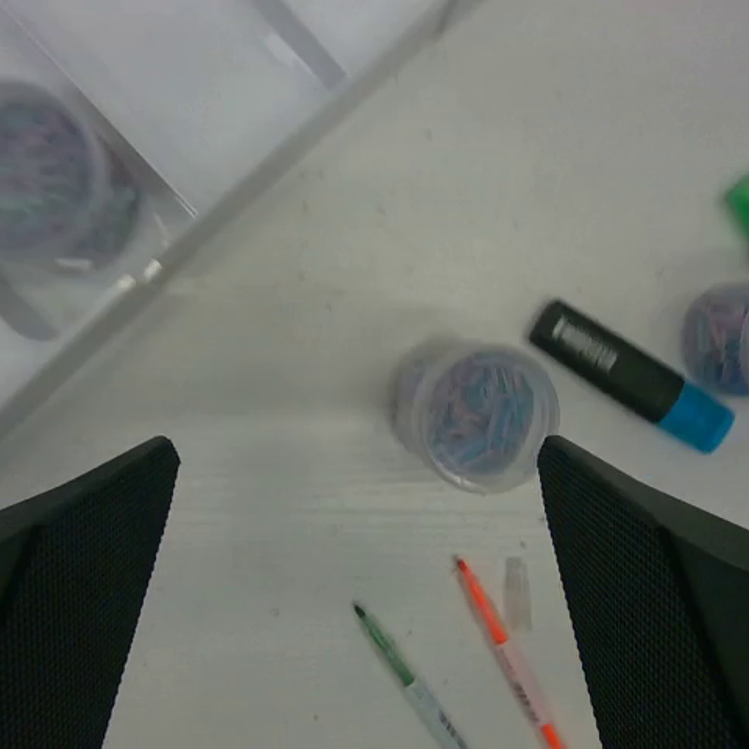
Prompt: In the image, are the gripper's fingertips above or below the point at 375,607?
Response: Above.

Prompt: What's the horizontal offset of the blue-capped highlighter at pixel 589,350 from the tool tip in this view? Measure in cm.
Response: Right: 10.4 centimetres.

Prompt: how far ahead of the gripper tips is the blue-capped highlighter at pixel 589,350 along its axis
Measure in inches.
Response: Around 4.5 inches.

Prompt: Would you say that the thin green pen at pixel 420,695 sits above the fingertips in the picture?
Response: No.

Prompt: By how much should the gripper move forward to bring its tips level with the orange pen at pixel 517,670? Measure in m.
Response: Around 0.011 metres.

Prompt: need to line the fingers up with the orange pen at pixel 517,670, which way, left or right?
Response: Right.

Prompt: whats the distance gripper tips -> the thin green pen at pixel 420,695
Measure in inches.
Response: Around 7.8 inches.

